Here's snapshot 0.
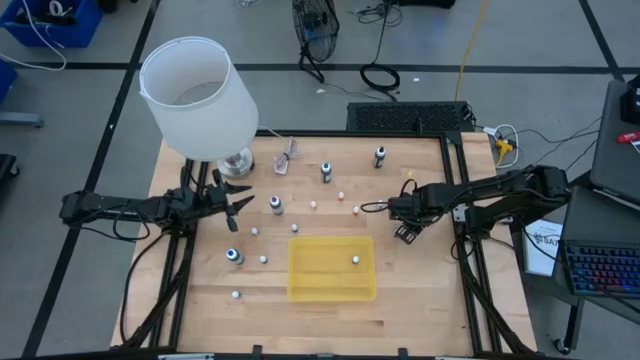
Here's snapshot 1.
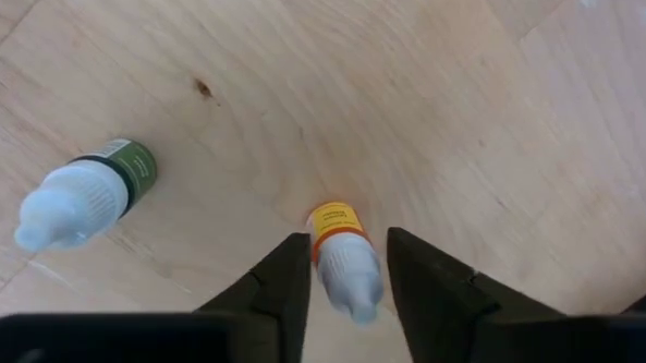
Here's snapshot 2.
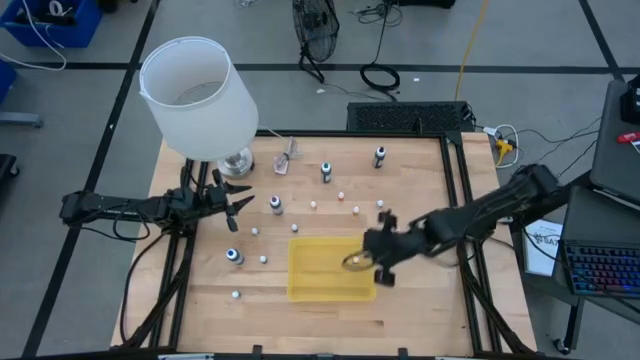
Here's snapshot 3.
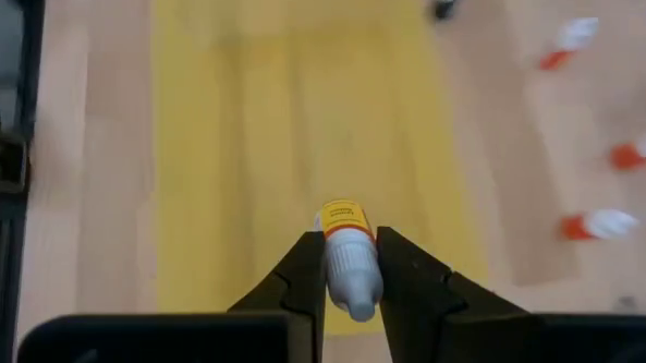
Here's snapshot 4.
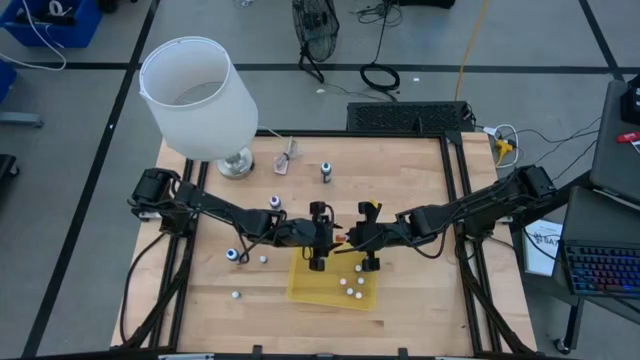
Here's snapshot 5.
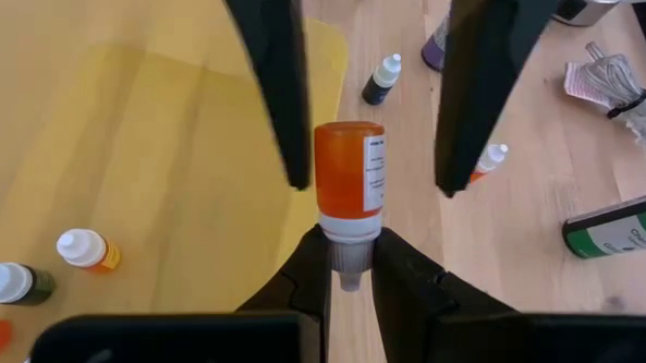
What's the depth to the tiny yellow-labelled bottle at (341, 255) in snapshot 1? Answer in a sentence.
The camera is 9.1 centimeters from the tiny yellow-labelled bottle at (341, 255) in snapshot 1.
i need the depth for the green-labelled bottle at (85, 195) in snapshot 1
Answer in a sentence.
Its depth is about 7.6 centimeters.
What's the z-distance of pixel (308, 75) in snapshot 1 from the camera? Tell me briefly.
Roughly 10.7 centimeters.
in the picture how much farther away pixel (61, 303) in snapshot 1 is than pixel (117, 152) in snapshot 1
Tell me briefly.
About 2.4 centimeters.
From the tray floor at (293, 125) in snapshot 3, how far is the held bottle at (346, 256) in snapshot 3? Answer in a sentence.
I get 20.8 centimeters.
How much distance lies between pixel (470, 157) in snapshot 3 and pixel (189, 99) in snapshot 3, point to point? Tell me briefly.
23.4 centimeters or so.
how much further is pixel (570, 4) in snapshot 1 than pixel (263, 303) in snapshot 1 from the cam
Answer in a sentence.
I'd say 5.1 centimeters.
